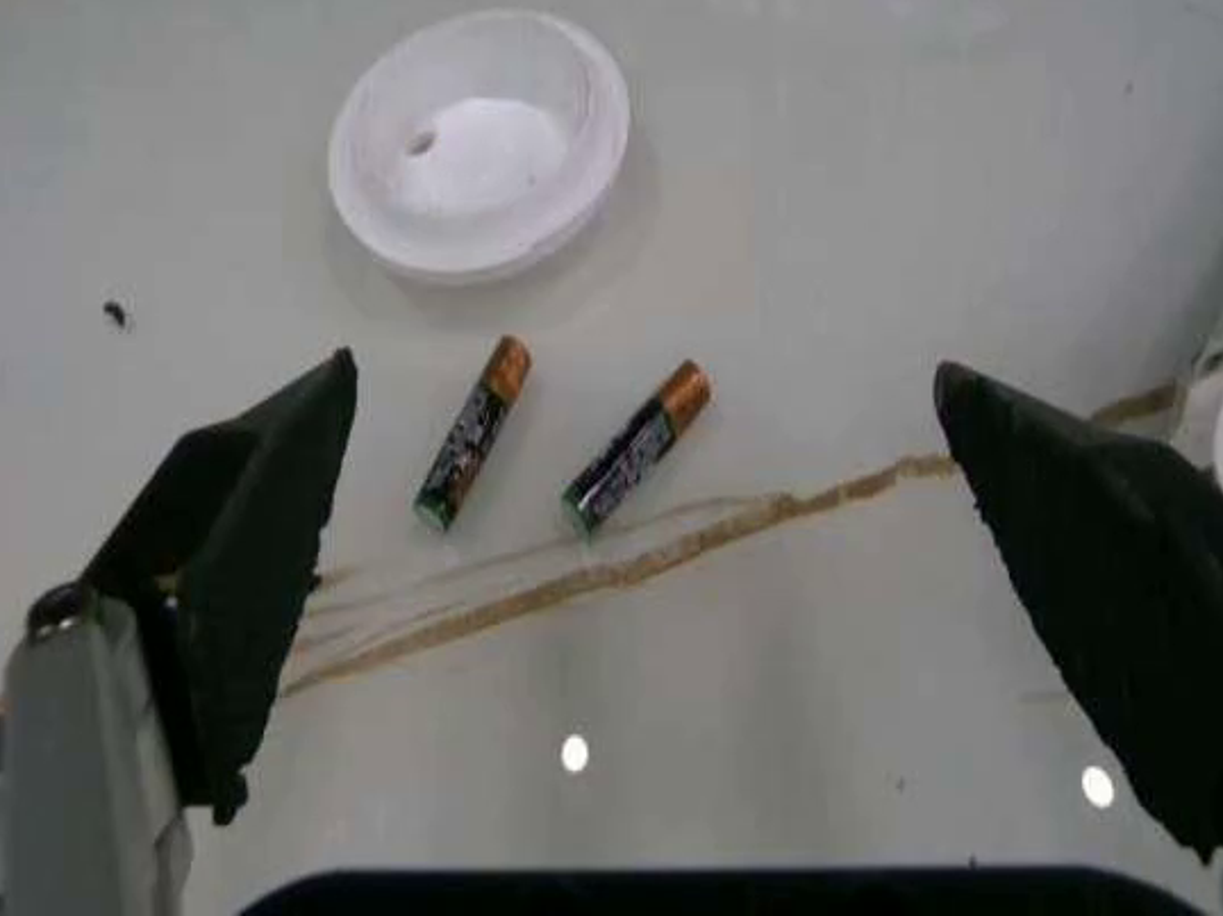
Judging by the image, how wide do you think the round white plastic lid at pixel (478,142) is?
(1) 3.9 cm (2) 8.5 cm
2
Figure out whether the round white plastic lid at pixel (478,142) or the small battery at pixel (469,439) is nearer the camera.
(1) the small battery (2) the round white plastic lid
1
